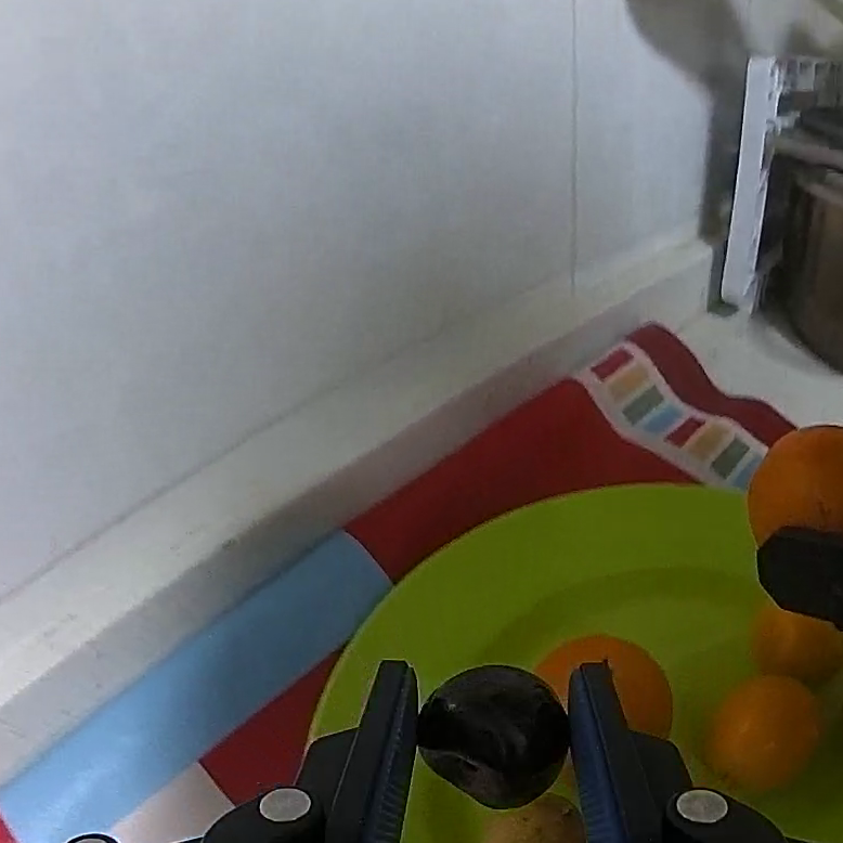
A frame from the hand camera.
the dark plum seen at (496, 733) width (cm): 2.5
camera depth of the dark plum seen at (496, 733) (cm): 10.5
